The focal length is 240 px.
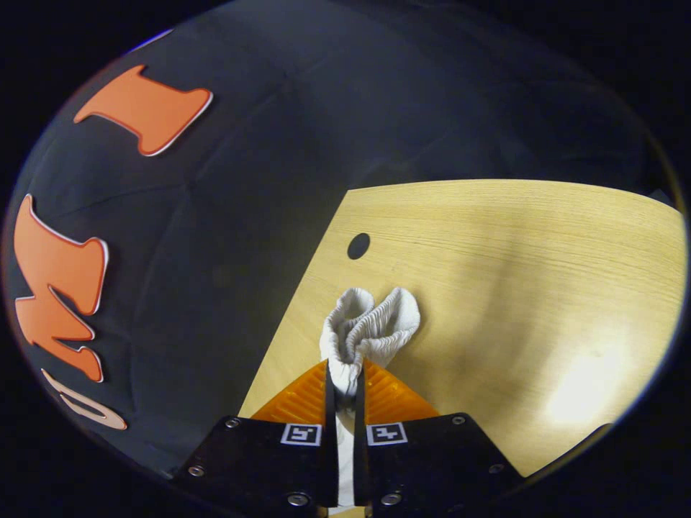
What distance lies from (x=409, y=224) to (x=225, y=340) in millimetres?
395

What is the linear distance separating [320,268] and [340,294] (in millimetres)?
102

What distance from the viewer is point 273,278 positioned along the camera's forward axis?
41.8 centimetres

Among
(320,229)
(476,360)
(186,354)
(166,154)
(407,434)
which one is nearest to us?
(407,434)

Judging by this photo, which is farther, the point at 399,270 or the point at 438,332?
the point at 399,270

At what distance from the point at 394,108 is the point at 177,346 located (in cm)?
69.9

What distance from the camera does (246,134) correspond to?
0.963ft

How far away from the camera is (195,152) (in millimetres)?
253

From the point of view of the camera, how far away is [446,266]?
223mm

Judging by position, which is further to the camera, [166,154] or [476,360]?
[166,154]

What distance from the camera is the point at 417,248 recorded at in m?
0.269

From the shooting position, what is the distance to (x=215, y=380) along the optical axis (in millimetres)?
355

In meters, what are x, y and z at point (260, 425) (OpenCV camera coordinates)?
(-0.031, 0.069, 0.058)

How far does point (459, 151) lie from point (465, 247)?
1.315ft

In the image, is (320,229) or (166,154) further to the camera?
(320,229)

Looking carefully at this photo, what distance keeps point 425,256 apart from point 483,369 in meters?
0.154

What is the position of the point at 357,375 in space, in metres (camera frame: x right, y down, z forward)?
(0.007, 0.071, 0.109)

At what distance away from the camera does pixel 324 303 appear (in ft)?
1.141

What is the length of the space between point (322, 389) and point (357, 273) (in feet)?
0.787

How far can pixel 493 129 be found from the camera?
378 millimetres

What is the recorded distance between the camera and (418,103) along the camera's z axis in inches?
14.90

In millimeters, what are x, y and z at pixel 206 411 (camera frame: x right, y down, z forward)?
(-312, 386, 334)

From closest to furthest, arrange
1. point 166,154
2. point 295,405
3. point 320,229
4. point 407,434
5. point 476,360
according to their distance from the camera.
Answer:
point 407,434, point 295,405, point 476,360, point 166,154, point 320,229
